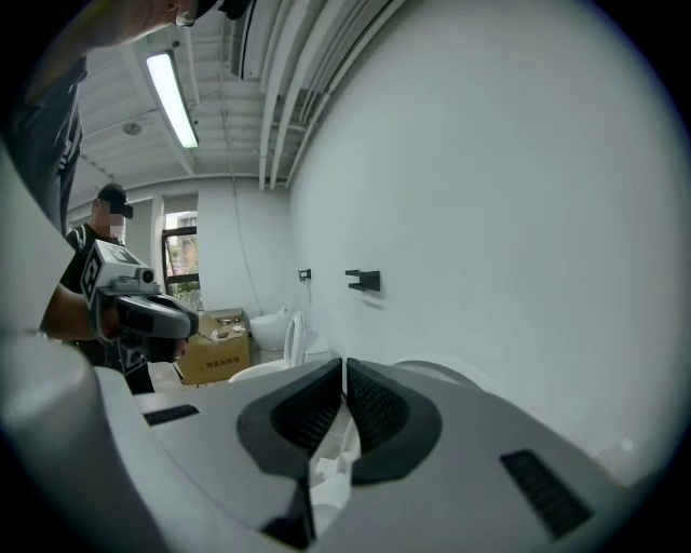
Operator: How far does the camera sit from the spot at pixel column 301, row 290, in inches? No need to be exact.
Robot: Estimated at 82 in.
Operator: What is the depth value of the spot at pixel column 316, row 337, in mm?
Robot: The spot at pixel column 316, row 337 sits about 1063 mm away.
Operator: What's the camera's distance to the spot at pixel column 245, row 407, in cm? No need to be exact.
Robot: It's roughly 5 cm from the lens.
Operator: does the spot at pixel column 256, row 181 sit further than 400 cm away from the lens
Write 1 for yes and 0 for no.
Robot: 0
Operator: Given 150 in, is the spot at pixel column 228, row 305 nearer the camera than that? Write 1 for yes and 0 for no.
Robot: 1
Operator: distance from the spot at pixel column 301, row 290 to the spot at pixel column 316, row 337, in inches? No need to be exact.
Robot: Approximately 44 in.
